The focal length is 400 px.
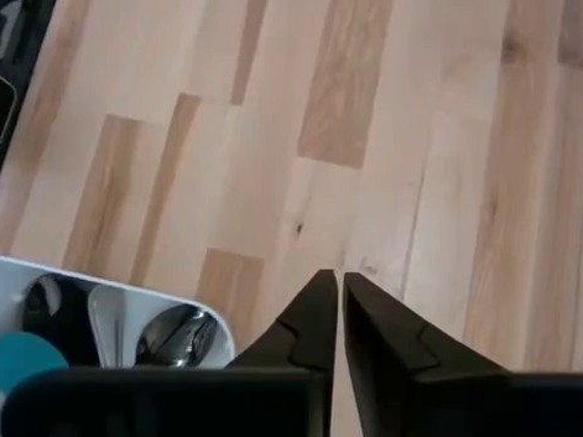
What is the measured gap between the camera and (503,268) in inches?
10.68

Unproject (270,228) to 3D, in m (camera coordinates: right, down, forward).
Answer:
(-0.014, 0.007, 0.268)

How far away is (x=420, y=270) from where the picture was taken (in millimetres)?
268

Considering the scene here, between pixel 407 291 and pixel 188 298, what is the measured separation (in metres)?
0.143

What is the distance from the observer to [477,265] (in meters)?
0.271

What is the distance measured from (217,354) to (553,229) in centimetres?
24.5

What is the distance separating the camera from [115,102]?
27.6 centimetres

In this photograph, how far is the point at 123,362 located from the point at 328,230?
15.2cm

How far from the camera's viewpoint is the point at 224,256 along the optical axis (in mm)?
264

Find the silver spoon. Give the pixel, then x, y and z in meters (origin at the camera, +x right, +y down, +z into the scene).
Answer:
(173, 332), at (-0.071, 0.069, 0.246)

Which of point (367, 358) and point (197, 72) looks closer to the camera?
point (367, 358)

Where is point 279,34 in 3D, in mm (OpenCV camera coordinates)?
(-9, -132, 290)

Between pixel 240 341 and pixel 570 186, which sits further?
pixel 570 186

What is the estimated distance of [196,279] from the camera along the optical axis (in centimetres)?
26.0

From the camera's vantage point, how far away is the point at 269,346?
6.5 cm

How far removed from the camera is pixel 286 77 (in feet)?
0.935

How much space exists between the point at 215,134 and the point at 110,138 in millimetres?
69

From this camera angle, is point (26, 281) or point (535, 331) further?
point (535, 331)
